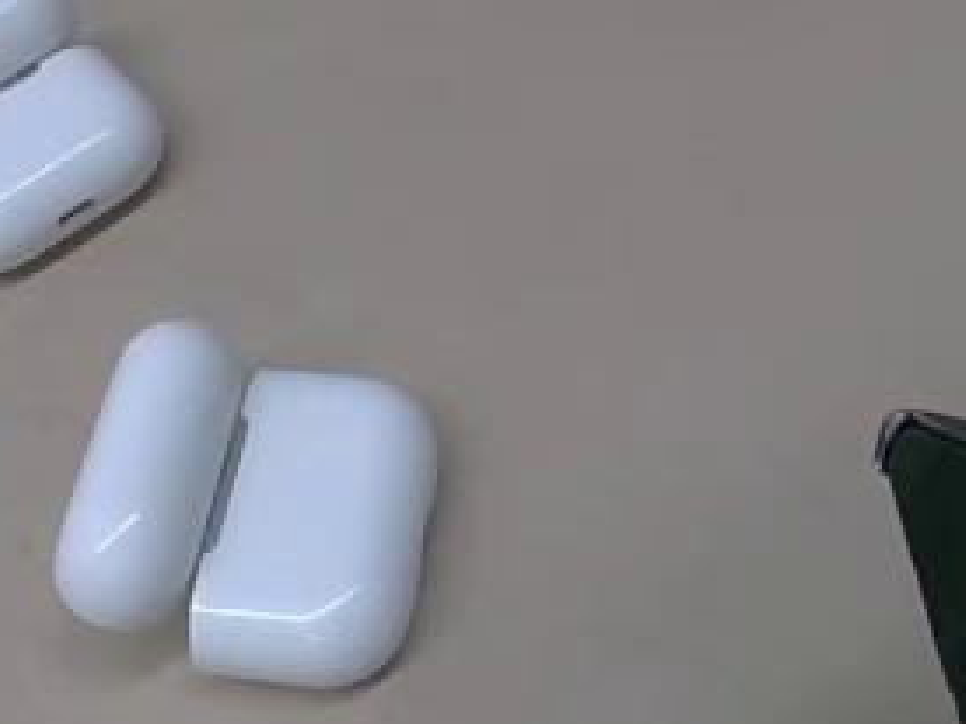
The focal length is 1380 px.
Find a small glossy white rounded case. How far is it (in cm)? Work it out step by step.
Location: (285, 498)
Opposite edges: (85, 464), (420, 565)
Apparent span = √((420 − 85)² + (565 − 464)²) = 350 px
Physical span ≈ 5.1 cm
Depth = focal length × physical span ÷ apparent span = 1380 × 5.1 ÷ 350 = 20.1 cm
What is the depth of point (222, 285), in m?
0.249
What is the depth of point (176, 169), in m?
0.268
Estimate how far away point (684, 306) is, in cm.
22.6
